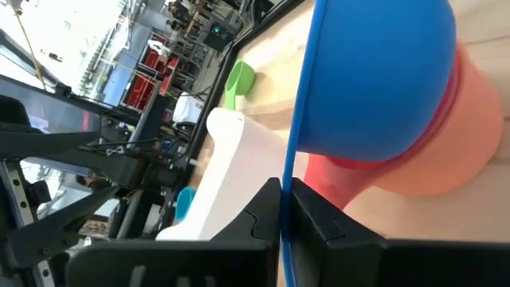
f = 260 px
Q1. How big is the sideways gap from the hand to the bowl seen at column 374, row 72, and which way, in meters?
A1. 0.026 m right

